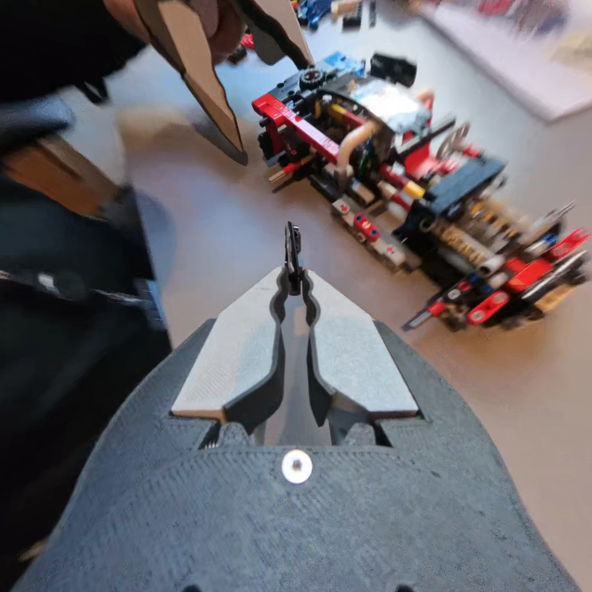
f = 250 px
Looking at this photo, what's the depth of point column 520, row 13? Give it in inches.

Estimated at 10.5 in.

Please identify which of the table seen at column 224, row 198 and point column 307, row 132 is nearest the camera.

Point column 307, row 132 is closer.

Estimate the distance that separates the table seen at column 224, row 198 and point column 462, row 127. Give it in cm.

Estimated: 19.2 cm.

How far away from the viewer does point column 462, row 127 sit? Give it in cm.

About 16.4 cm from the camera.

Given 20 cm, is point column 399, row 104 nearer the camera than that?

Yes

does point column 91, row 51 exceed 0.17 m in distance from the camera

Yes

